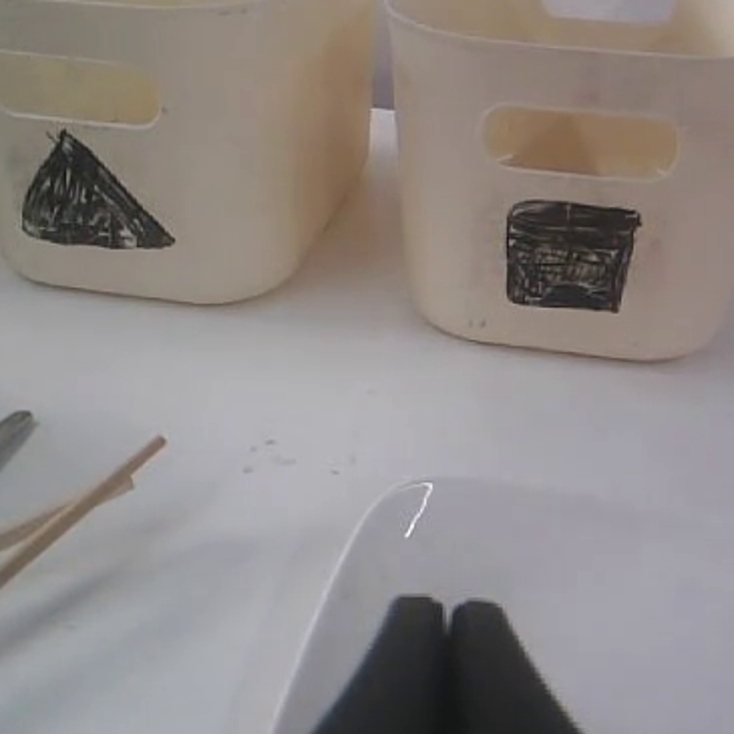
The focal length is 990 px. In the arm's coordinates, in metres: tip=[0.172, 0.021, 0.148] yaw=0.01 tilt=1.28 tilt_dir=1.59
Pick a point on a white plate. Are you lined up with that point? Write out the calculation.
White plate: pixel (710, 664)
Where the gripper would land if it went straight down: below the picture
Offset right in the picture ≈ 0.086 m
Offset up in the picture ≈ 0.131 m
Picture right, in the arm's axes = (cos(yaw), sin(yaw)) = (cos(0.01), sin(0.01)) = (1.000, 0.010)
Picture up, in the arm's axes = (-sin(yaw), cos(yaw)) = (-0.010, 1.000)
Move = offset right × picture right + offset up × picture up = 0.086 × (1.000, 0.010) + 0.131 × (-0.010, 1.000) = (0.085, 0.132) m
Goal = tip + move = (0.172, 0.021) + (0.085, 0.132) = (0.257, 0.153) m
Distance to move = √(0.085² + 0.132²) = 0.157 m
Lined up (within 0.02 m)? 0.157 ≥ 0.02, so no
